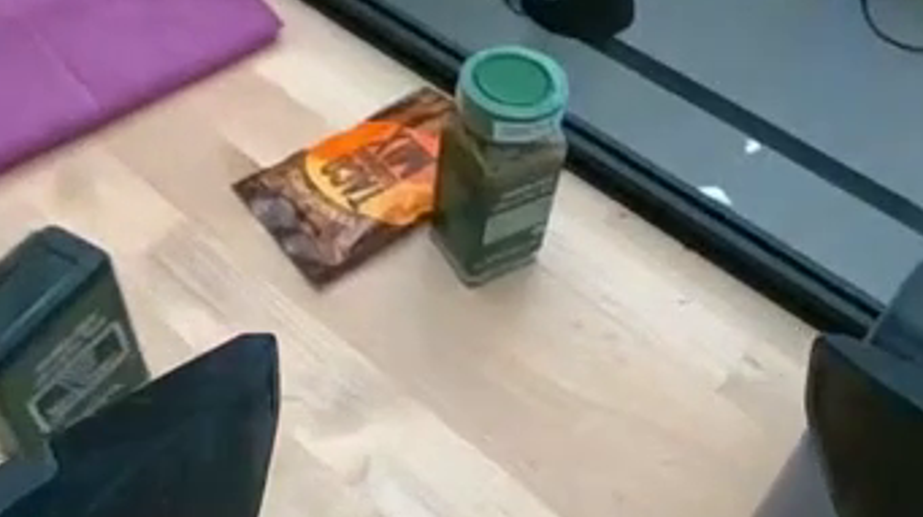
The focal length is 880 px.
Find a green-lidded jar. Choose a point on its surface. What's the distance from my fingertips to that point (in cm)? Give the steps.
Where the fingertips would meet: pixel (543, 367), depth ≈ 10.9 cm
Green-lidded jar: pixel (504, 147), depth ≈ 35.3 cm
Ahead = object depth - fingertip depth = 35.3 - 10.9 = 24.4 cm
Right of the fingertips ≈ 0.8 cm
Down from the fingertips ≈ -4.7 cm
Straight-line distance = √(ahead² + right² + down²) = √(24.4² + 0.8² + (-4.7)²) = 24.9 cm
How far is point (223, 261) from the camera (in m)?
0.414
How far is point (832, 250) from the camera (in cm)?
164.2
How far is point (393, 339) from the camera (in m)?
0.396
